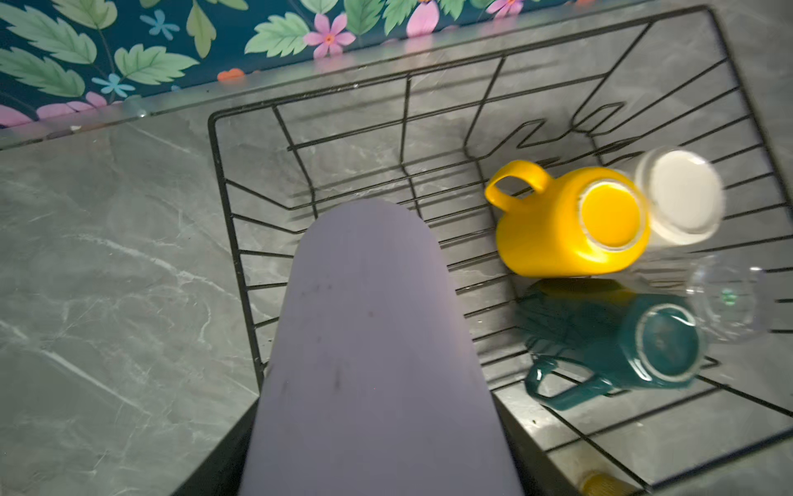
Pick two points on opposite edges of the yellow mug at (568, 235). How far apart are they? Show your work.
True span ≈ 7.5 cm
Edges: (566, 174), (570, 276)
Span in pixels = √((570 - 566)² + (276 - 174)²) = 102 px
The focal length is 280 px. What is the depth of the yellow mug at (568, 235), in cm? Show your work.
Distance from the camera = focal length · true span / span in pixels = 280 · 7.5 / 102 = 20.6 cm
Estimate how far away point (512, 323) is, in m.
0.317
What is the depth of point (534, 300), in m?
0.273
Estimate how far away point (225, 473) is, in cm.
6.3
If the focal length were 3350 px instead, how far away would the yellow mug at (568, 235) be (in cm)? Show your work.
Distance from the camera = focal length · true span / span in pixels = 3350 · 7.5 / 102 = 246.3 cm
